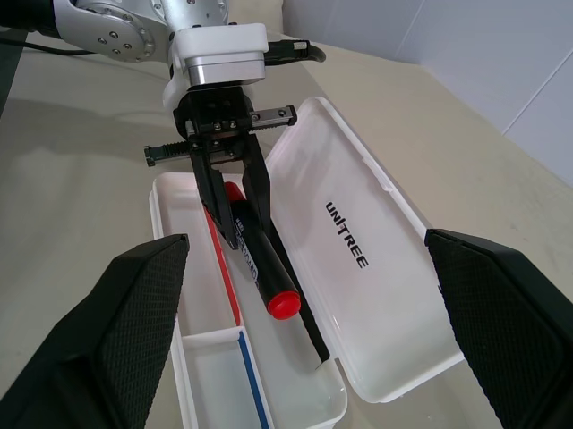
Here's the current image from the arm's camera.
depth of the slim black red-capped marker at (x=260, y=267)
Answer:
Depth: 0.189 meters.
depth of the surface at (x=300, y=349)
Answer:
Depth: 0.213 meters.
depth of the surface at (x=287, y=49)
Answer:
Depth: 0.233 meters.
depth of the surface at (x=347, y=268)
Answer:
Depth: 0.214 meters.
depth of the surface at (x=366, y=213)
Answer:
Depth: 0.206 meters.
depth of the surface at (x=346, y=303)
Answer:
Depth: 0.212 meters.
